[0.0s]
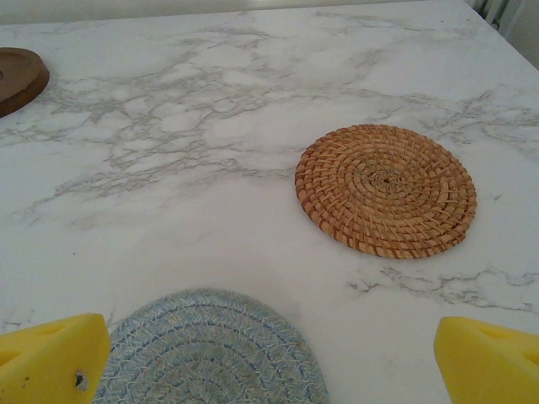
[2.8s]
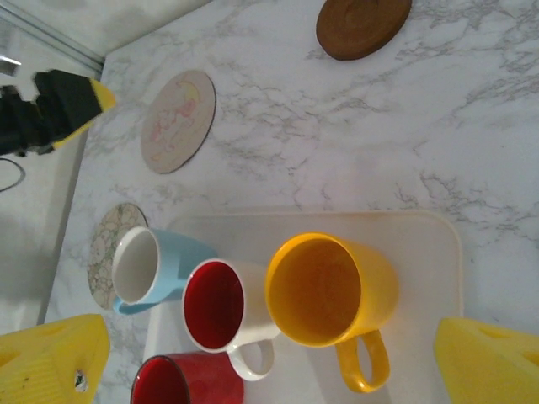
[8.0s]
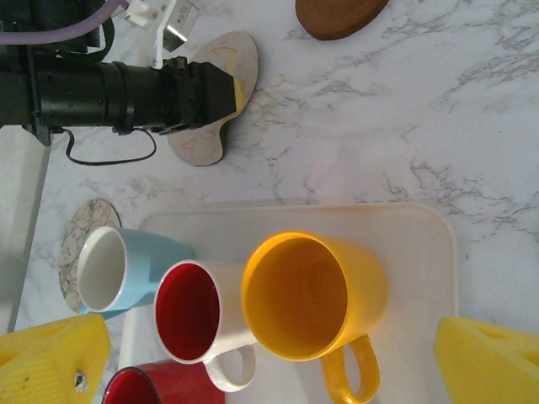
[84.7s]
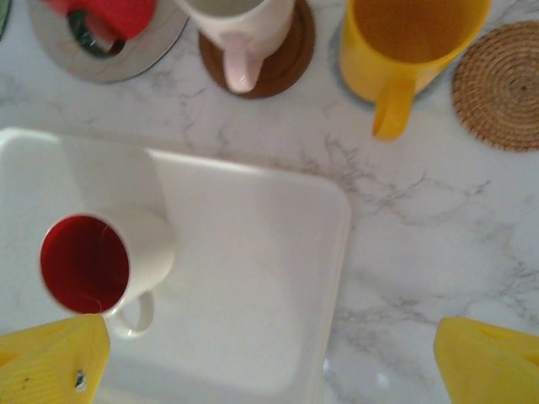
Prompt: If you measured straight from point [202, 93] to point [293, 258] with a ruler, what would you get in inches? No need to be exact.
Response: 7

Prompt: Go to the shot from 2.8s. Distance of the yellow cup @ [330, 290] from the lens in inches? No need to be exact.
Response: 13

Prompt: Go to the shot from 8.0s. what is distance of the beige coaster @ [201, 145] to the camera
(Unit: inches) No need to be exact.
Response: 17

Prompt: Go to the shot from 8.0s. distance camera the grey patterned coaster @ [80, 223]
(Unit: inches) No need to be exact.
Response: 22

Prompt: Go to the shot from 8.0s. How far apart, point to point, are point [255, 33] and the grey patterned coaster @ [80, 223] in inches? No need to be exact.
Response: 16

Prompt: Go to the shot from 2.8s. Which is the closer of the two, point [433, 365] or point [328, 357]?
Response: point [433, 365]

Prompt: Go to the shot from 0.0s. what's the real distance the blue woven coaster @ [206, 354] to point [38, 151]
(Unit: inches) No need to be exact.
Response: 8

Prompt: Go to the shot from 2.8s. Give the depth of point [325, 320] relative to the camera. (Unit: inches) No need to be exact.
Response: 12

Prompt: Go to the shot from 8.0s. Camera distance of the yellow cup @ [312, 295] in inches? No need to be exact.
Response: 12

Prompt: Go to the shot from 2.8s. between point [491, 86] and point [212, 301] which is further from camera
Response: point [212, 301]

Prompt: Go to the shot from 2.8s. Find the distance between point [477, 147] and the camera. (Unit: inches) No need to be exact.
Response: 11

